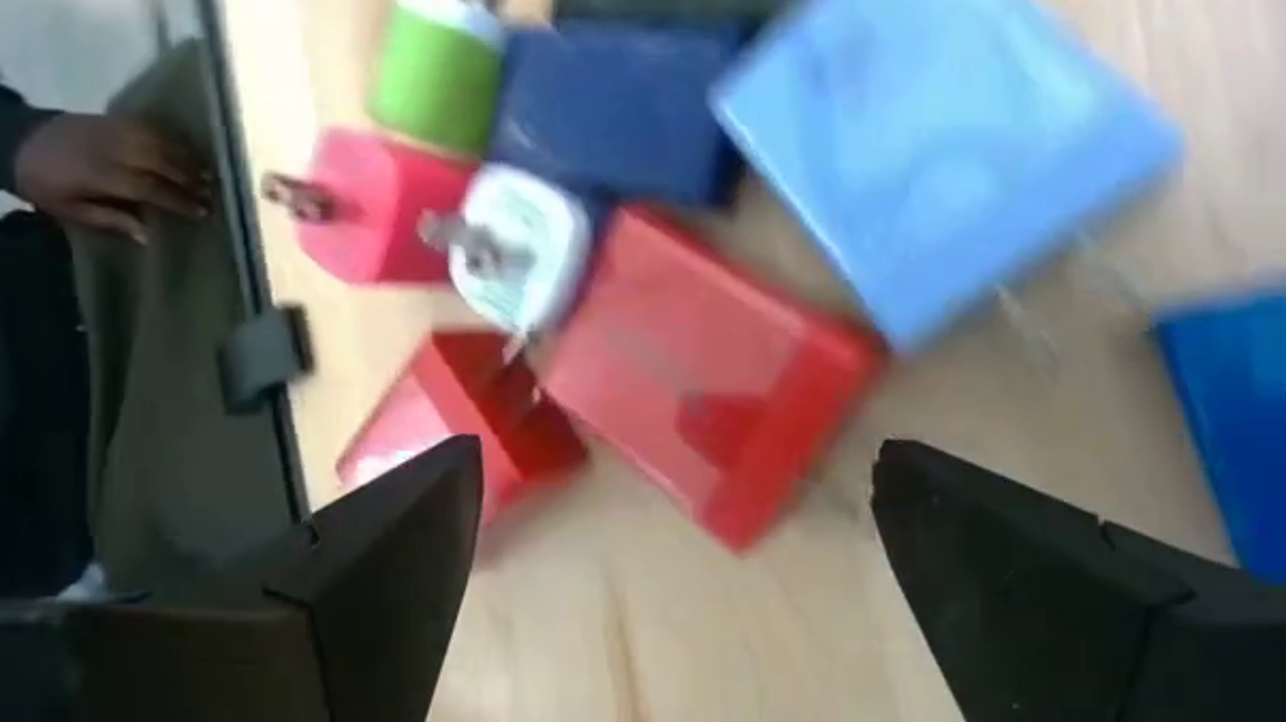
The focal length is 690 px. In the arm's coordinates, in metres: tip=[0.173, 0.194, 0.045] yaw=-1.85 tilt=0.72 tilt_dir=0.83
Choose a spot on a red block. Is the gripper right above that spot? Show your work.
Red block: pixel (699, 406)
Spot straight below the gripper: (737, 436)
Gap right in the image ≈ -0.009 m
Gap up in the image ≈ 0.005 m
Image right, in the arm's axes = (cos(yaw), sin(yaw)) = (cos(-1.85), sin(-1.85)) = (-0.276, -0.961)
Image up, in the arm's axes = (-sin(yaw), cos(yaw)) = (0.961, -0.276)
Move = gap right × image right + gap up × image up = -0.009 × (-0.276, -0.961) + 0.005 × (0.961, -0.276) = (0.007, 0.007) m
Goal = tip + move = (0.173, 0.194) + (0.007, 0.007) = (0.180, 0.201) m
Length of the move = √(0.007² + 0.007²) = 0.010 m
Lined up (within 0.02 m)? 0.010 < 0.02, so yes
